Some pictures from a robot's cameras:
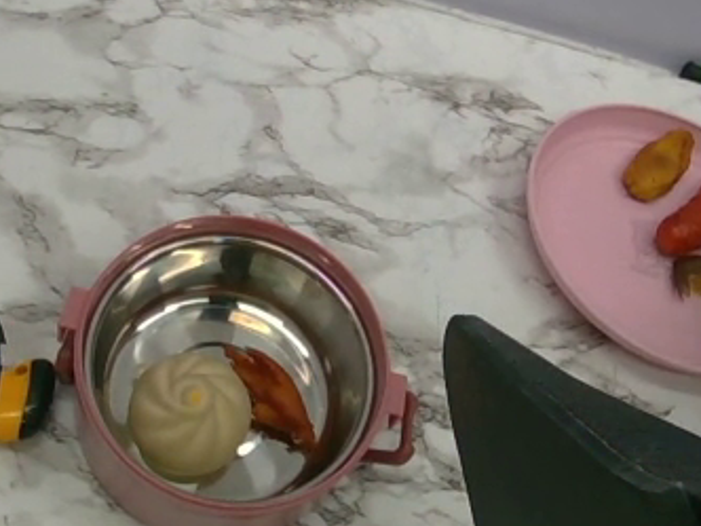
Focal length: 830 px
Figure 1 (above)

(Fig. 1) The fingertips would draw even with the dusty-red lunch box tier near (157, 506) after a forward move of 59 mm.
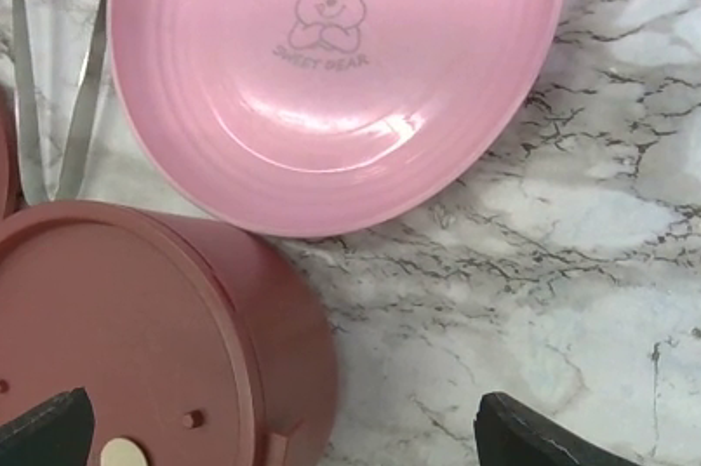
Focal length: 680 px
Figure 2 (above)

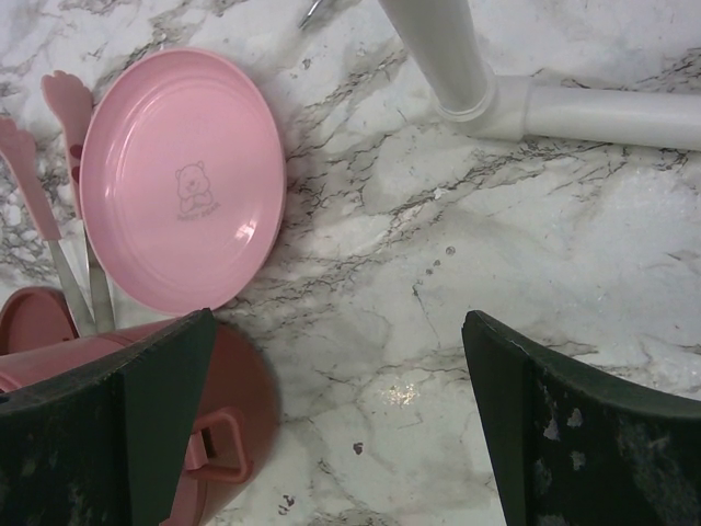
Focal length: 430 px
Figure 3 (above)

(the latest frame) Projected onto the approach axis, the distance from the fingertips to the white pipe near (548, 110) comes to 123 mm.
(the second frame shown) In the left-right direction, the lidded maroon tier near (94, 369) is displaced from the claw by 72 mm left.
